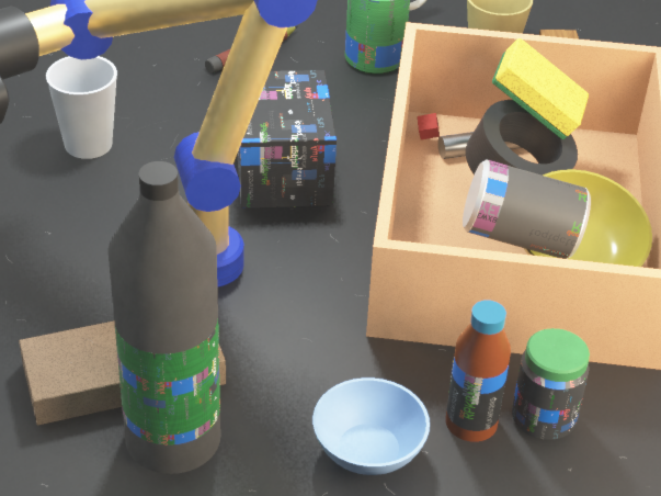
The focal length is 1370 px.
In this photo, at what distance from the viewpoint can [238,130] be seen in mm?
1315

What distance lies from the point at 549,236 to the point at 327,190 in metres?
0.29

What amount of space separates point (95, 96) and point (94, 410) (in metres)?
0.39

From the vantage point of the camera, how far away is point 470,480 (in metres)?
1.25

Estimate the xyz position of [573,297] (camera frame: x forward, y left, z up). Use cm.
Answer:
(131.2, -23.3, -4.8)

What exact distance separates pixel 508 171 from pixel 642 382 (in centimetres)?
24.6

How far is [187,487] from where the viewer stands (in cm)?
122.7

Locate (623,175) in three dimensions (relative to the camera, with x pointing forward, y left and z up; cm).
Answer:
(158.9, -33.9, 8.4)

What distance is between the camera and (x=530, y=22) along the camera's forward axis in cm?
183.4

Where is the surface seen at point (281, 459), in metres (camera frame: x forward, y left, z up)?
(1.256, 0.045, -0.193)

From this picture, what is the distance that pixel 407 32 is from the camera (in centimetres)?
158.3

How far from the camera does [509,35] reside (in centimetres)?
158.6

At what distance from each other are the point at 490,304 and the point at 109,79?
0.58 m

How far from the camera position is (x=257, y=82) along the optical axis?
1285mm

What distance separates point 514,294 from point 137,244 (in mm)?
409

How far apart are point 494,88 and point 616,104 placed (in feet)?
0.47

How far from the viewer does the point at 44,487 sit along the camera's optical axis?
122.1cm

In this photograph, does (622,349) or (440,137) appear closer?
(622,349)

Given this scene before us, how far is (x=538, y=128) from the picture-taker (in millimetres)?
1532
